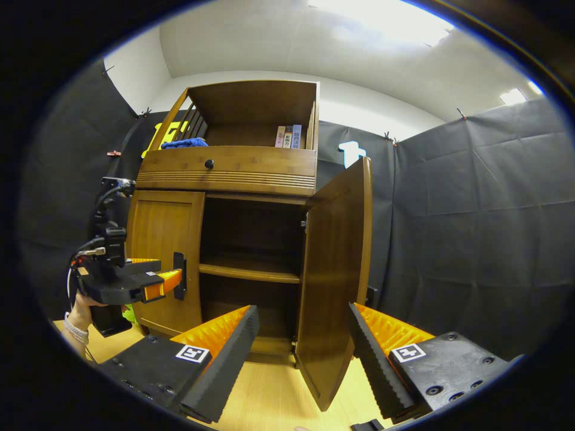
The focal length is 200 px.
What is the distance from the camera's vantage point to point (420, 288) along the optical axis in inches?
30.39

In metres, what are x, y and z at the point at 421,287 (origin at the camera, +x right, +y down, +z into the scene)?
(0.706, 0.433, 0.774)

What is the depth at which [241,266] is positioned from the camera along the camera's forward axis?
0.557m

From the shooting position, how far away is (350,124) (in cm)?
125.5

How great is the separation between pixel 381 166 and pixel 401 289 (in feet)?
2.980

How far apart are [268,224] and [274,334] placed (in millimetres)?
516

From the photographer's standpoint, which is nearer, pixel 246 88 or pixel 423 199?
pixel 246 88

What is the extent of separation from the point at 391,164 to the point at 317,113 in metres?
0.882

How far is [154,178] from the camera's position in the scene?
1.593 feet

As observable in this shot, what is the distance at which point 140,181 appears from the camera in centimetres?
47.9

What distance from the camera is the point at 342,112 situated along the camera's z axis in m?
1.293

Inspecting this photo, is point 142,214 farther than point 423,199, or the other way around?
point 423,199

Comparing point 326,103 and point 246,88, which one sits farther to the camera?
point 326,103

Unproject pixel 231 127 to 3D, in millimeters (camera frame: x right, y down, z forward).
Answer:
(-328, -567, 963)

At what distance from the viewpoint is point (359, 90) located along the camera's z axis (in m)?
1.467

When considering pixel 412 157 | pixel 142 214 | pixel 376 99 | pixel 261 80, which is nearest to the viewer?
pixel 142 214

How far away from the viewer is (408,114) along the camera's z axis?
55.58 inches

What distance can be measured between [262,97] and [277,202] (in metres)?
0.645

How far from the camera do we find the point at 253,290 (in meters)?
0.802

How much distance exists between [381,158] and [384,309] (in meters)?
1.152

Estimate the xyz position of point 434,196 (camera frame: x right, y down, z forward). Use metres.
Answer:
(0.802, -0.125, 0.825)

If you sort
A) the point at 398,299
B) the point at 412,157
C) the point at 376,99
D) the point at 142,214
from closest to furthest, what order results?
the point at 142,214, the point at 398,299, the point at 412,157, the point at 376,99

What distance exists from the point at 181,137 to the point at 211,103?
257 mm
